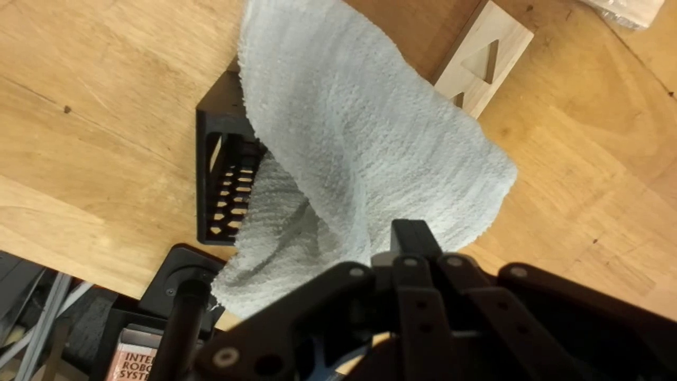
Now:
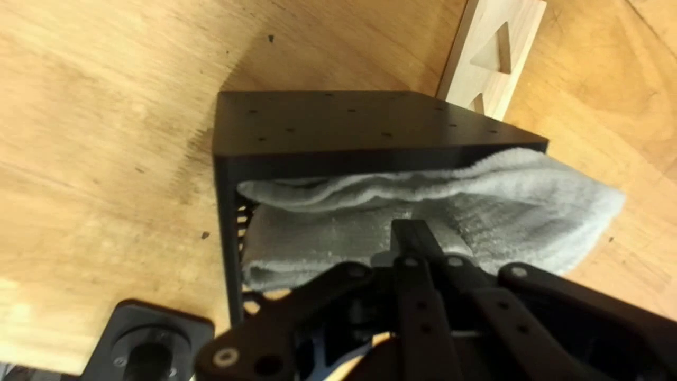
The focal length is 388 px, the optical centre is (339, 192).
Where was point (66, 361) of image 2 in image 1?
[130, 287]
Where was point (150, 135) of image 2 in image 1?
hidden
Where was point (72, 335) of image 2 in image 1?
[137, 267]
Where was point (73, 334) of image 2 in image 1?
[138, 266]
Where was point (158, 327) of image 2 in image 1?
[202, 268]
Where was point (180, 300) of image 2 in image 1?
[219, 249]
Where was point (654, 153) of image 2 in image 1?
[638, 167]
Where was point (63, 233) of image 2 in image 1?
[141, 186]
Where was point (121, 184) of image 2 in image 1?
[186, 153]
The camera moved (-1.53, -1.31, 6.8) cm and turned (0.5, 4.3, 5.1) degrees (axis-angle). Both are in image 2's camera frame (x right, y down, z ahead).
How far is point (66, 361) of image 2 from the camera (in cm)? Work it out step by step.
In image 1: (130, 287)
Lens distortion: small
Corrected for the turn = (130, 287) rotated by (-0.5, -4.3, -5.1) degrees = (100, 315)
Disparity in y = 315 − 361 = -46 px
Pixels from centre = 315 − 192 = 123 px
Depth = (focal length × move down − pixels from centre × move ahead) ÷ disparity = (388 × (-1.31) − 123 × 6.8) ÷ (-46) = (-508.28 − 836.4) ÷ (-46) = -1344.68 ÷ (-46) = 29.2 cm
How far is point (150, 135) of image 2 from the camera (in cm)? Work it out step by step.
In image 1: hidden, so can't triangulate
Depth ≈ 24.6 cm
